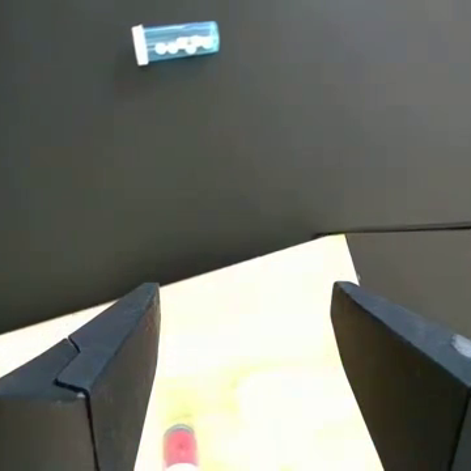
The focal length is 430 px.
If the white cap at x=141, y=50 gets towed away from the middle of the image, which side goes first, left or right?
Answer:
Left.
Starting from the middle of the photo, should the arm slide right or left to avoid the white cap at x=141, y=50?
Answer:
Right.
